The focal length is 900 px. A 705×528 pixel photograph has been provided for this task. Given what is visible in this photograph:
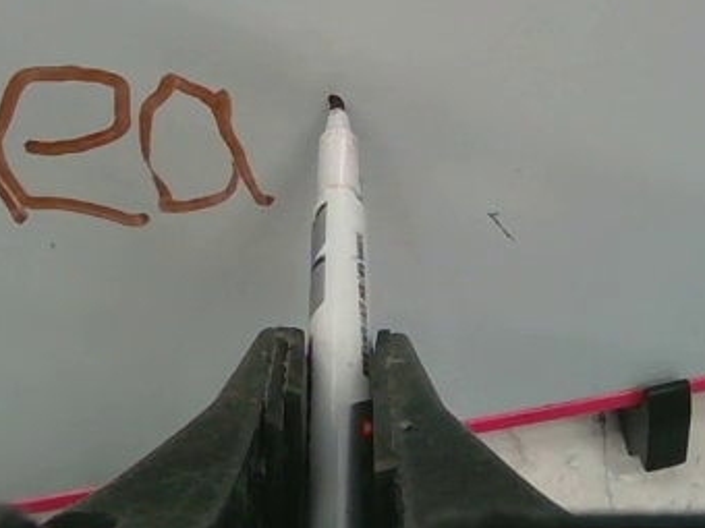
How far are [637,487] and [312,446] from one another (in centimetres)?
18.4

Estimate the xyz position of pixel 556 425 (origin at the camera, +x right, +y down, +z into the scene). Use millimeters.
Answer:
(64, 51, 283)

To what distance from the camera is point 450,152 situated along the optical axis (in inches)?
7.97

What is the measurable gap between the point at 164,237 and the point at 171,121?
2.9 cm

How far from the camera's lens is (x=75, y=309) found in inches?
8.37

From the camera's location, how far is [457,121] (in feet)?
0.648

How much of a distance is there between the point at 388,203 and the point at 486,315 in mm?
45

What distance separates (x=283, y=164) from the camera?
0.198 m

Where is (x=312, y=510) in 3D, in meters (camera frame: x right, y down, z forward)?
(-0.005, 0.031, 0.116)

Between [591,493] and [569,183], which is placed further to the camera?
[591,493]

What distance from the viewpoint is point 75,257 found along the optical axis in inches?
8.04

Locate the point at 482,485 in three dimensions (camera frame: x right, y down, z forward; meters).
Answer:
(0.012, 0.020, 0.083)

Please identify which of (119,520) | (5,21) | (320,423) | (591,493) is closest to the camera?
(119,520)

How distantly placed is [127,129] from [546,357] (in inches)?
4.96

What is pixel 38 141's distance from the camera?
18.7 centimetres

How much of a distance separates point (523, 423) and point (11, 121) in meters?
0.158

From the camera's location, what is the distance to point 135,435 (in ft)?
0.783

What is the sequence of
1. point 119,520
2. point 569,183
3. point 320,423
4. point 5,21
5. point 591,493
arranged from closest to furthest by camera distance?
1. point 119,520
2. point 320,423
3. point 5,21
4. point 569,183
5. point 591,493

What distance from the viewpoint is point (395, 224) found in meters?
0.212

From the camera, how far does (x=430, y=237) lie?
215 millimetres

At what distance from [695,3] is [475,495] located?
146mm

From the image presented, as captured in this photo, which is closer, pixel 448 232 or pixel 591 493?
pixel 448 232

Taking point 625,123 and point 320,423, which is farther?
point 625,123
